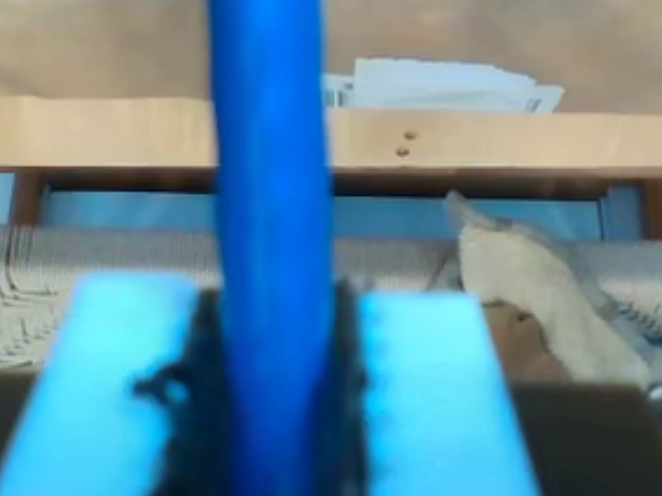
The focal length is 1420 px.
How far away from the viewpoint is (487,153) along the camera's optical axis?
0.638 m

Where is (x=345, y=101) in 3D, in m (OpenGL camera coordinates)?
(0.004, 0.044, -0.430)

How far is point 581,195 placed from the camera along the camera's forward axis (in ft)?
5.811

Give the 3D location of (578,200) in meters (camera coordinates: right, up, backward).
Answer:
(0.307, 0.059, -1.777)

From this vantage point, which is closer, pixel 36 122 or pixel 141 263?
pixel 36 122

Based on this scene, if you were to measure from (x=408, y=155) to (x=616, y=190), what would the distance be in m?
1.160

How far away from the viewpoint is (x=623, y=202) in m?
1.747

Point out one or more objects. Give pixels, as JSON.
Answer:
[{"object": "cable", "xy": [256, 43]}]

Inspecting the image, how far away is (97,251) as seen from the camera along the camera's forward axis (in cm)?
154.8

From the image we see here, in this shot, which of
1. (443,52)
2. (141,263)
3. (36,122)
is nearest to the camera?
(443,52)

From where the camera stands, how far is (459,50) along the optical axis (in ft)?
1.328

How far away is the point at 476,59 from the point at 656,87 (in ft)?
0.176

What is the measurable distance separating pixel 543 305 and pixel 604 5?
1.096 m

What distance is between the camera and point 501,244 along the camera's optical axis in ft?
4.788

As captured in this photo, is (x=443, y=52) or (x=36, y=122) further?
(x=36, y=122)

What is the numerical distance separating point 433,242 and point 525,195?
0.242 meters

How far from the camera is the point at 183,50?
40.6 cm

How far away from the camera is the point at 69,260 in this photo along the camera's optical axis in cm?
153.0
